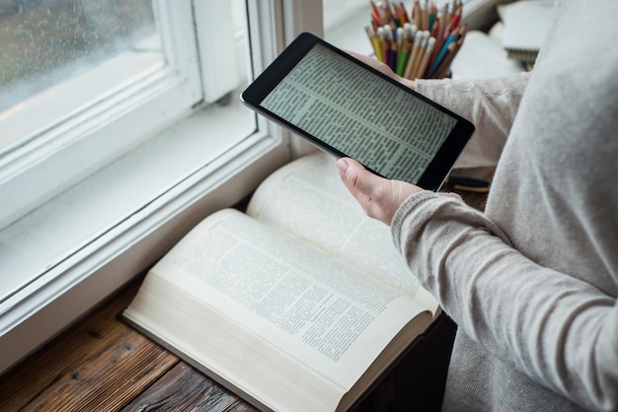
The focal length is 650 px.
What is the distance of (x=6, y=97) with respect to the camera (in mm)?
760

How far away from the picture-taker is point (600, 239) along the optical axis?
50cm

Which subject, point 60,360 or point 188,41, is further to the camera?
point 188,41

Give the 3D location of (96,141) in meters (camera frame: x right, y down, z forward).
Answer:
(-0.30, -0.09, 0.90)

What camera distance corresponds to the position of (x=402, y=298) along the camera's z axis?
78cm

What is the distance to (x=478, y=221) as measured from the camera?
0.59m

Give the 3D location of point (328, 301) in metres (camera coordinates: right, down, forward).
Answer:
(0.02, 0.11, 0.77)

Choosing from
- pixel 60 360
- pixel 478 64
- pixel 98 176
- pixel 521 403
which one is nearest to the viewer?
pixel 521 403

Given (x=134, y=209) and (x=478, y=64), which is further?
(x=478, y=64)

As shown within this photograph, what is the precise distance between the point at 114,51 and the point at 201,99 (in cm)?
20

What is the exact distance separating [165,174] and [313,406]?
1.38ft

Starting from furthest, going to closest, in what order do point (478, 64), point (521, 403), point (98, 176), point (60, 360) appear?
point (478, 64)
point (98, 176)
point (60, 360)
point (521, 403)

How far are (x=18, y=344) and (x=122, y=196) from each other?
247mm

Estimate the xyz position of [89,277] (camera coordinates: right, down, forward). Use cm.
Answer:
(-27, 9, 79)

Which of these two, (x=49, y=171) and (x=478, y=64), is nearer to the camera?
(x=49, y=171)

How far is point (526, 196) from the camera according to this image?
54 cm

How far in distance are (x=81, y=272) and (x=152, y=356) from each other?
13cm

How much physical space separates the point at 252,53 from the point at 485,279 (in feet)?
1.73

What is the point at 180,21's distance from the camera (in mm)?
933

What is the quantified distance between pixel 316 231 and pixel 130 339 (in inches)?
10.9

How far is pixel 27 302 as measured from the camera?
2.48 ft

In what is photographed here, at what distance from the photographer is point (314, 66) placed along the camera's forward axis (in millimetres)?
740

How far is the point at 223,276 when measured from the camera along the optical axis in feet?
2.65
